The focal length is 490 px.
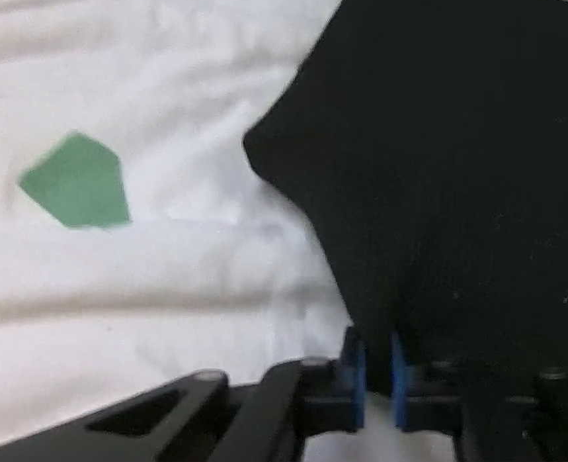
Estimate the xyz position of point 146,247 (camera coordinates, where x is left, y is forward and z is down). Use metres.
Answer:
(0.053, 0.183, 0.007)

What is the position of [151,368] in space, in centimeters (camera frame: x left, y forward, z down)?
(4.8, 16.5, 4.8)

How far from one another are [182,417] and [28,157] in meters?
0.16

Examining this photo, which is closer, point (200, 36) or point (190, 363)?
point (190, 363)

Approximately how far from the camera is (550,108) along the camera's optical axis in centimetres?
21.6

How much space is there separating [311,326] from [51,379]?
3.94 inches

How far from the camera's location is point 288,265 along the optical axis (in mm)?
192

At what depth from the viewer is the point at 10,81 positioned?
0.20m

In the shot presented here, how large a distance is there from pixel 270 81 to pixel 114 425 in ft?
0.61

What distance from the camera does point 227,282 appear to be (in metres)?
0.18

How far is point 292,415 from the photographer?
0.278 ft

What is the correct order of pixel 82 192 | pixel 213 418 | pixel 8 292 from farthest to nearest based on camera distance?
pixel 82 192, pixel 8 292, pixel 213 418

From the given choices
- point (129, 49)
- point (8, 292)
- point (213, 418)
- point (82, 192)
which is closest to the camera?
point (213, 418)

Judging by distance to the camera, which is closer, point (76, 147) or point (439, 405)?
point (439, 405)

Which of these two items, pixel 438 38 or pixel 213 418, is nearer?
pixel 213 418

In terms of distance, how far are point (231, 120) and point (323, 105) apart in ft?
0.14

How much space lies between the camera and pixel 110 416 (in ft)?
0.27

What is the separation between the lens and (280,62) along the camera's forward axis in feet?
0.78

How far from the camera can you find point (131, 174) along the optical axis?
19.5 cm

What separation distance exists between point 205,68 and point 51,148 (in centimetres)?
8.3

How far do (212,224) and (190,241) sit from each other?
0.038 ft

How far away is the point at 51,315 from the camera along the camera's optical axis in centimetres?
16.5

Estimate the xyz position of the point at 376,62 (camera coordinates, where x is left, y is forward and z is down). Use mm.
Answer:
(-41, 215, -79)
